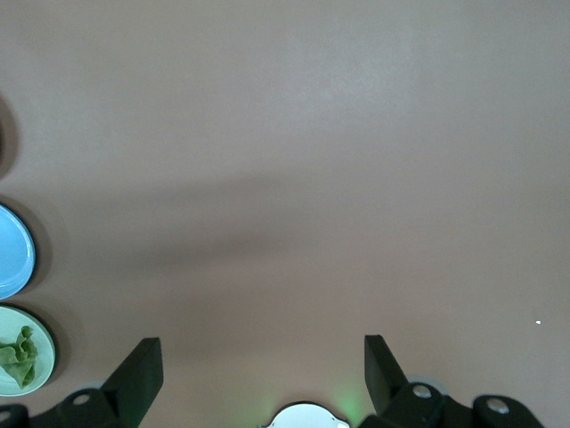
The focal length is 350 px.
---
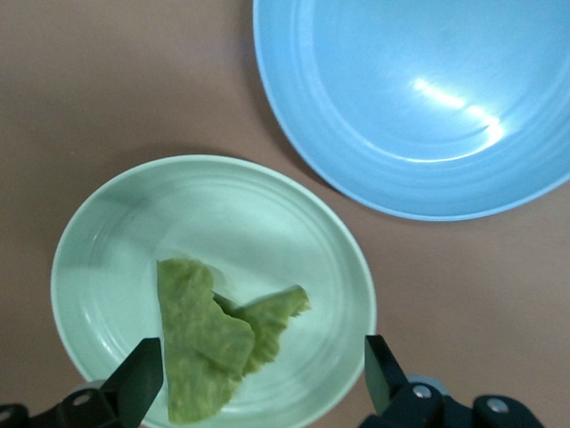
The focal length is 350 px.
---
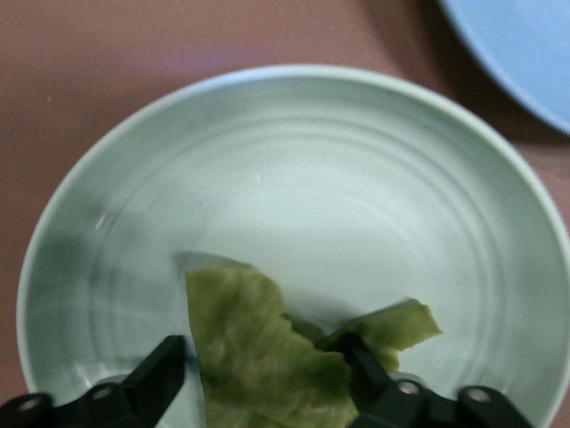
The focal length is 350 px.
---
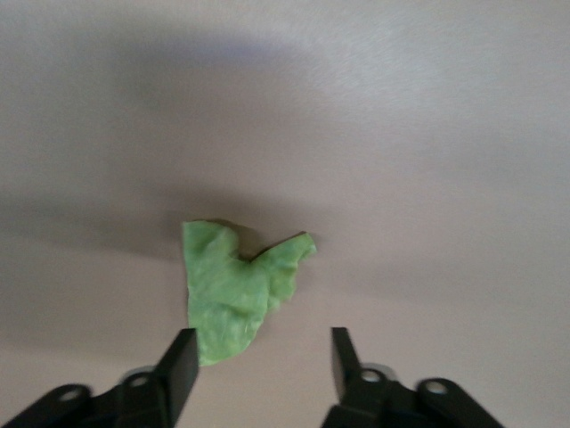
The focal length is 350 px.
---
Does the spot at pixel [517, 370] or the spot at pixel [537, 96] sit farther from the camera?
spot at pixel [517, 370]

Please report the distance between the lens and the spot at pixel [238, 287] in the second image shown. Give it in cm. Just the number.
22.1

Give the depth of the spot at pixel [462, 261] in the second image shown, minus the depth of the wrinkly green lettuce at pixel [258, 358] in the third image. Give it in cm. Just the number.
8.5

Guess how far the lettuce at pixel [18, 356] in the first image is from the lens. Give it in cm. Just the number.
65.3

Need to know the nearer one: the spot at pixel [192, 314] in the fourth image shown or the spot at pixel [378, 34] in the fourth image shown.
spot at pixel [378, 34] in the fourth image shown

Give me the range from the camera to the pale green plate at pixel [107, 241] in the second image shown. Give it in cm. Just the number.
21.4

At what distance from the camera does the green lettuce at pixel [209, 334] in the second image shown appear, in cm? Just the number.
21.0

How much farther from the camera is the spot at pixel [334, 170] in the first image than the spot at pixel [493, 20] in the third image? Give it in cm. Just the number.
47.4

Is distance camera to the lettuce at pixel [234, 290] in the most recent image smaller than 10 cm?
no

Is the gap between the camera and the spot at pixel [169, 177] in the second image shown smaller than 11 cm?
no

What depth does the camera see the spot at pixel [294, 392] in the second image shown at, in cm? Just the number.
23.0

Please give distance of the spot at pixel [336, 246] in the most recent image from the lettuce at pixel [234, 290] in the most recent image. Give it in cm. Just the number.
7.8

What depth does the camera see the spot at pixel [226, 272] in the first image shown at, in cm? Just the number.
63.4

